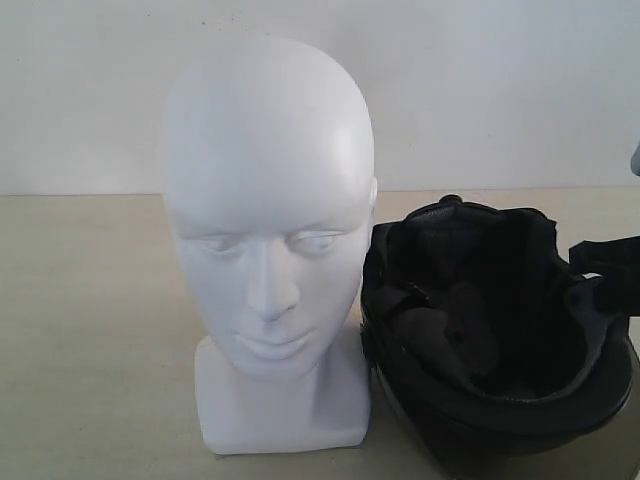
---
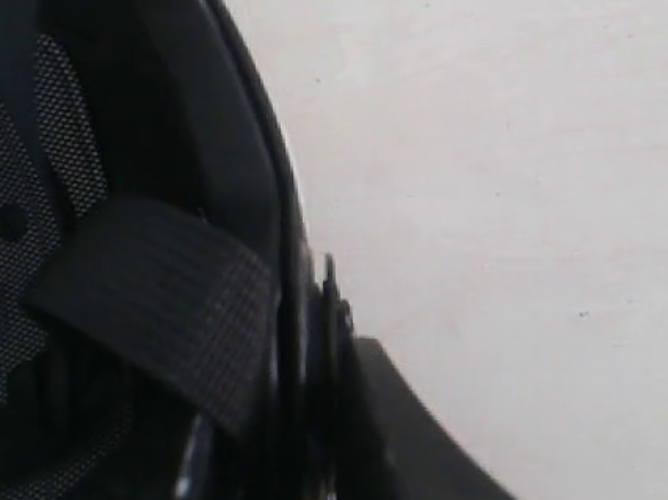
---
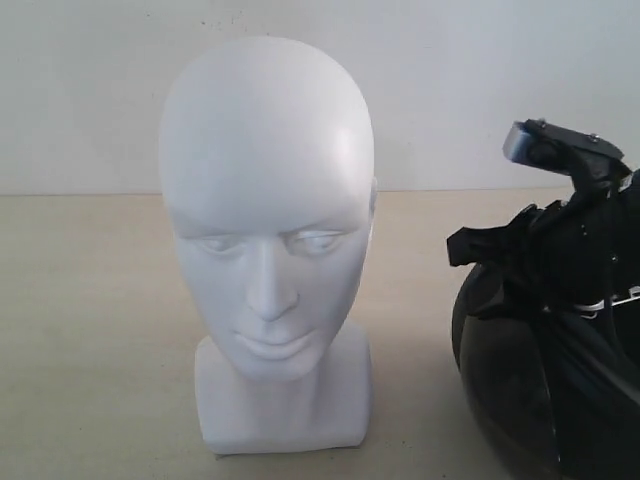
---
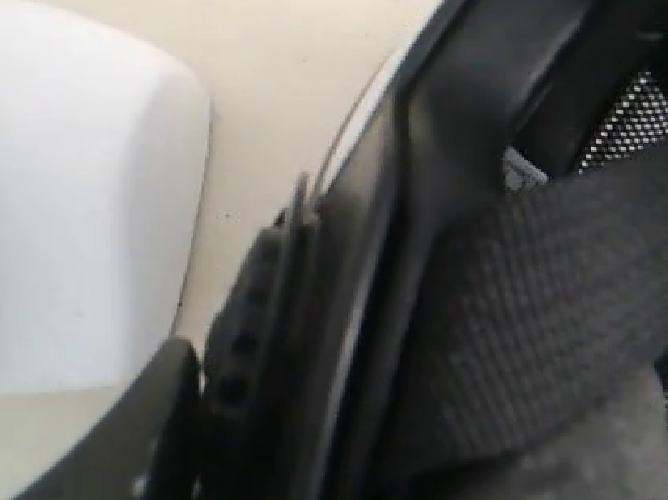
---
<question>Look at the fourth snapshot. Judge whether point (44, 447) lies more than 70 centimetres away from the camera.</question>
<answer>no</answer>
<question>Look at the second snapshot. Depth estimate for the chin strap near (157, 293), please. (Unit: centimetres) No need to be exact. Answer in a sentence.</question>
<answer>The chin strap near (157, 293) sits about 10 centimetres away.</answer>
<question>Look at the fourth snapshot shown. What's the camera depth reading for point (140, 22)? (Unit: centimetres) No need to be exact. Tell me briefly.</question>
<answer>31 centimetres, roughly.</answer>
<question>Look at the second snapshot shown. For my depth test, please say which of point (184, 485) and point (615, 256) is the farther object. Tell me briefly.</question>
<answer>Looks like point (615, 256).</answer>
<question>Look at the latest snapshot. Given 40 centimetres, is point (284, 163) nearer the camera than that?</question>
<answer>yes</answer>
